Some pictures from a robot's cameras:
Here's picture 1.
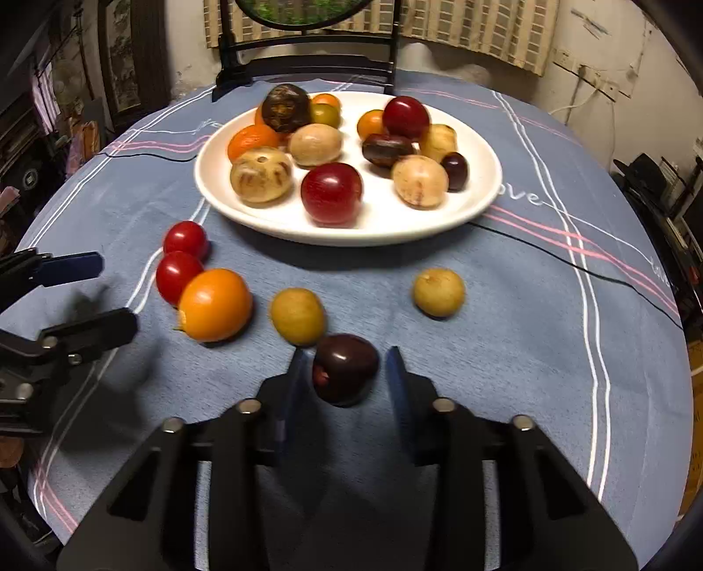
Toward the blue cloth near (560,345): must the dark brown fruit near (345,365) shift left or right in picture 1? right
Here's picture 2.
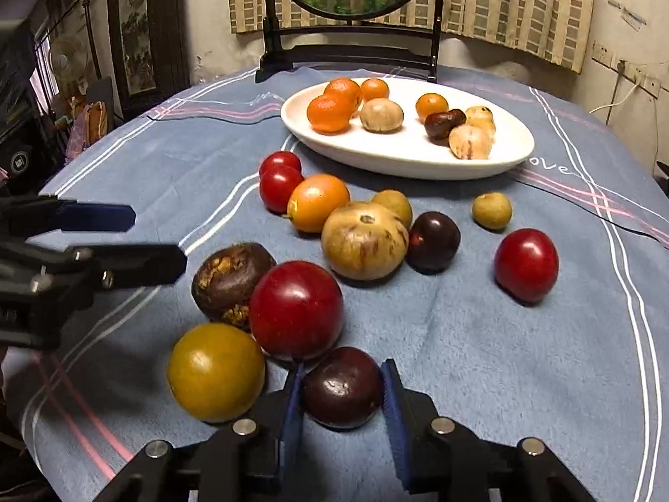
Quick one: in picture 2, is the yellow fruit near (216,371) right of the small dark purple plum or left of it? left
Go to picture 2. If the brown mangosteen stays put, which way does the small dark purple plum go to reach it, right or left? left
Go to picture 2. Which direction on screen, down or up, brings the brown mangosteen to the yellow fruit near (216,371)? down
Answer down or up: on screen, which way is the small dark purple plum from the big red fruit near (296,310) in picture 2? down
